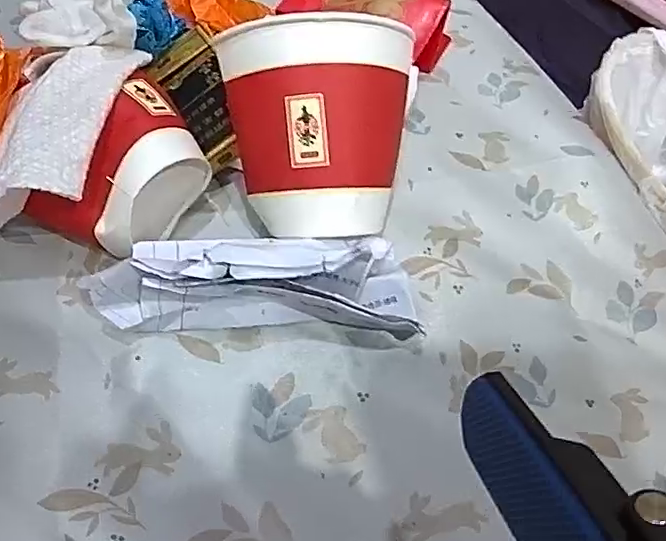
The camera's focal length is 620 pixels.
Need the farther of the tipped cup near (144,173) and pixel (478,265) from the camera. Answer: pixel (478,265)
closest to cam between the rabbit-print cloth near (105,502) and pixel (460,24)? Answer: rabbit-print cloth near (105,502)
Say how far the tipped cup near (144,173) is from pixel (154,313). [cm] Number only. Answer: 5.0
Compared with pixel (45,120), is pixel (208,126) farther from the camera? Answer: Yes.
